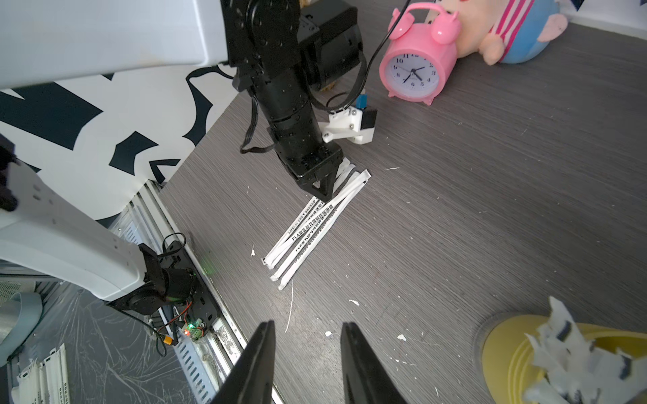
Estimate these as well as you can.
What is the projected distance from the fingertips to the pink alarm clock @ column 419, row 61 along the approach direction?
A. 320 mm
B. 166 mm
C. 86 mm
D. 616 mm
A

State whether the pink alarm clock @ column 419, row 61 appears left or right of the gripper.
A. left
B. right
B

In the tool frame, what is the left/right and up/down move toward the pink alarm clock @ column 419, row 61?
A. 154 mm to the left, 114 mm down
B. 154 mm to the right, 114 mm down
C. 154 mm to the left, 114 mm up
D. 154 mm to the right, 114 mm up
D

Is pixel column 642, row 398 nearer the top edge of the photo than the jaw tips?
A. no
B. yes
A

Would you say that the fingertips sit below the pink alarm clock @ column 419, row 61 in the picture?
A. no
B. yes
B

